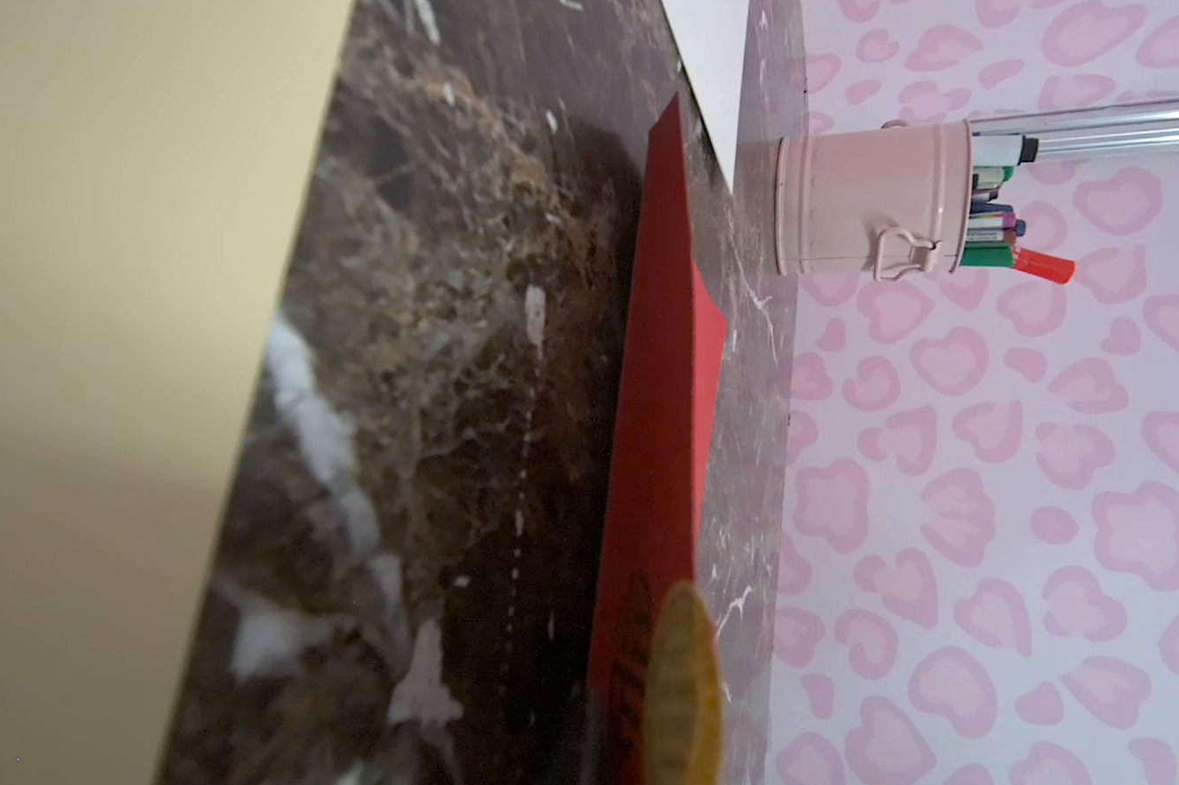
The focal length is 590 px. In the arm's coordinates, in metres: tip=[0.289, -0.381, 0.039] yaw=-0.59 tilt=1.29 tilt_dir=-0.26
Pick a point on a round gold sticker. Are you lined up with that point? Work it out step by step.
Round gold sticker: pixel (680, 711)
Going straight down, the gripper lands at: (512, 697)
Gap right in the picture ~ -0.021 m (measured parallel to the ground, though from here the point appears right of the landing spot)
Gap up in the picture ~ 0.019 m (measured parallel to the ground, though from here the point appears below the landing spot)
Picture right, in the arm's axes = (cos(yaw), sin(yaw)) = (cos(-0.59), sin(-0.59)) = (0.831, -0.556)
Picture up, in the arm's axes = (-sin(yaw), cos(yaw)) = (0.556, 0.831)
Move = gap right * picture right + gap up * picture up = -0.021 * (0.831, -0.556) + 0.019 * (0.556, 0.831) = (-0.007, 0.027) m
New position = tip + move = (0.289, -0.381) + (-0.007, 0.027) = (0.282, -0.354) m
Distance to move = sqrt((-0.007)**2 + 0.027**2) = 0.028 m
Lined up (within 0.02 m)? 0.028 >= 0.02, so no
